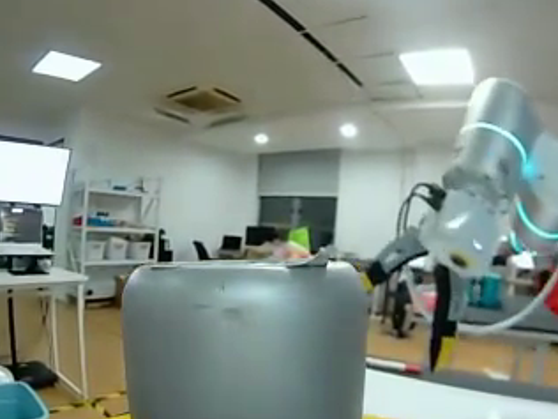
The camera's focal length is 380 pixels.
Prompt: Which would the camera see as farther away: the spot at (528,331) or the probe seen at (244,350)?
Response: spot at (528,331)

Prompt: How far back from the lens is the spot at (150,23)? (in feet)
Response: 8.5

Prompt: I want to know how far the spot at (182,234) is from the camera. (in feet)
Response: 18.2

